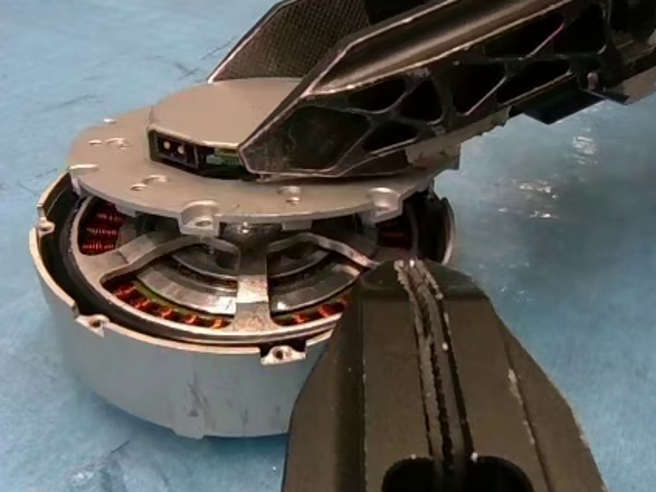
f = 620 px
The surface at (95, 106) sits 262 millimeters from the camera.
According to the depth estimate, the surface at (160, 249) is 123 millimeters from the camera.
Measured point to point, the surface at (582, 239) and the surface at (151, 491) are 142 millimeters apart.
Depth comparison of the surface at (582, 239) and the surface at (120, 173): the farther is the surface at (582, 239).
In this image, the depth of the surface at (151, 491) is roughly 118 millimeters.
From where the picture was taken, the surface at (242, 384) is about 108 millimeters away.
